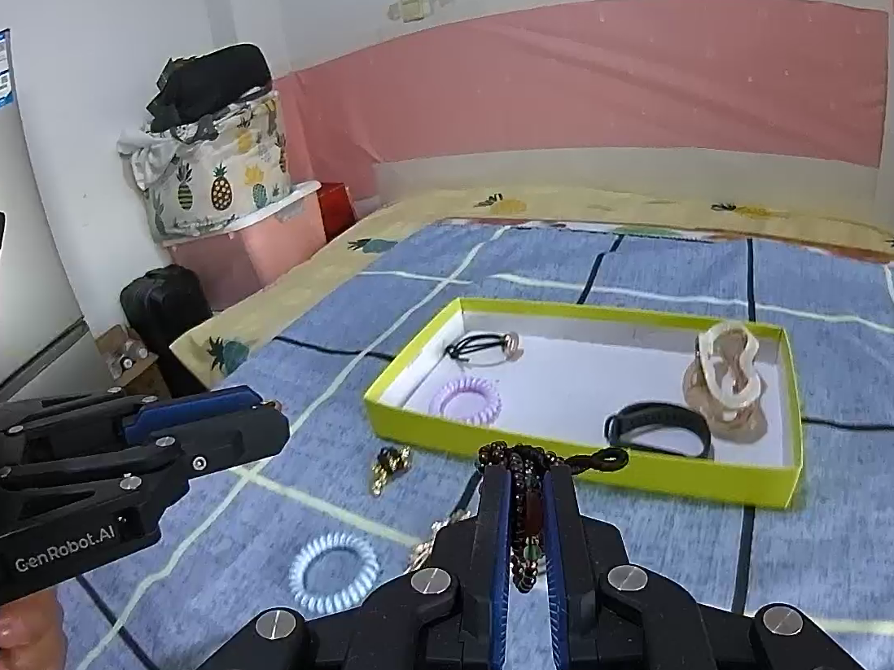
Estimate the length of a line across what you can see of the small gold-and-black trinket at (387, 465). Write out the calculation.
Actual size ~ 3.2 cm
Endpoints: (370, 480), (408, 448)
Apparent size = sqrt((408 - 370)**2 + (480 - 448)**2) = 50 px
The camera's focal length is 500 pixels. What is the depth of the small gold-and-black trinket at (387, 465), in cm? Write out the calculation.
Depth = focal length * actual size / apparent size = 500 * 3.2 / 50 = 32.0 cm
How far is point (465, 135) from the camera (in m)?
1.573
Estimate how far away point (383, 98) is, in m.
1.607
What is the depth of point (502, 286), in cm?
51.2
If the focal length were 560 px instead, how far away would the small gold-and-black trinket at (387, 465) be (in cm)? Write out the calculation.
Depth = focal length * actual size / apparent size = 560 * 3.2 / 50 = 35.8 cm
